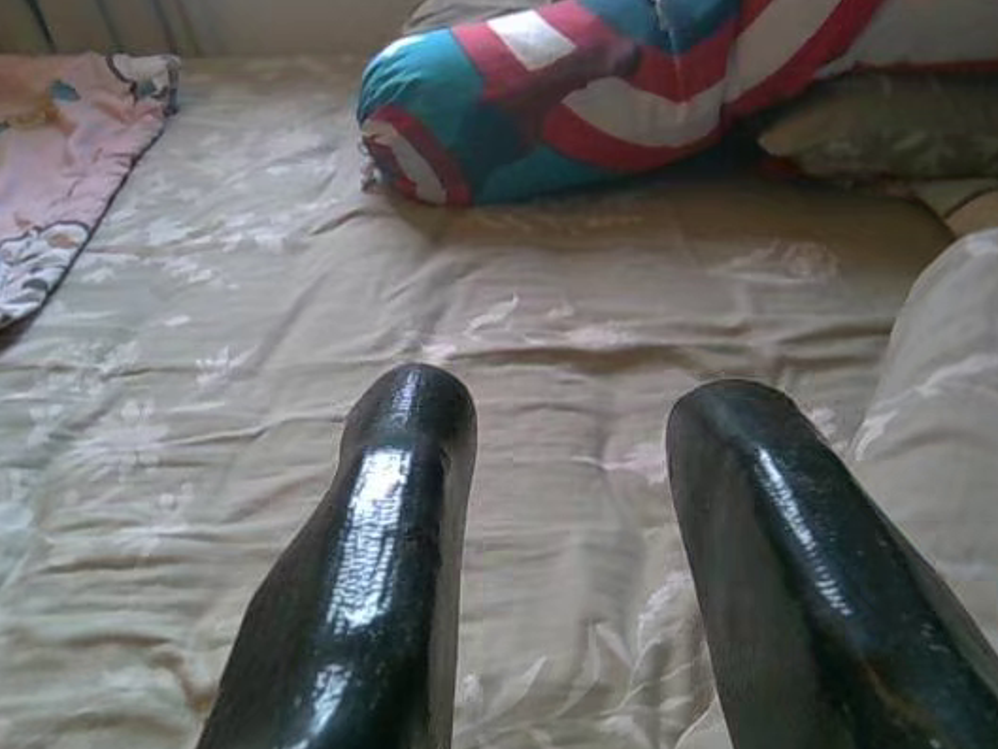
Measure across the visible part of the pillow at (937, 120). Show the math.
Real span: about 11.0 cm
Edges: (937, 78), (937, 176)
Span in pixels = 176 - 78 = 98 px
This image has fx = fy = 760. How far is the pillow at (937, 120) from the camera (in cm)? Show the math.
Depth = focal length * real span / span in pixels = 760 * 11.0 / 98 = 85.3 cm
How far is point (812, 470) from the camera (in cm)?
7.4
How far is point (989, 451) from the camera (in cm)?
45.4
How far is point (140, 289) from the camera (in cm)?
78.2
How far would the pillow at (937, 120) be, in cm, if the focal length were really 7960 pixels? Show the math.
Depth = focal length * real span / span in pixels = 7960 * 11.0 / 98 = 893.5 cm
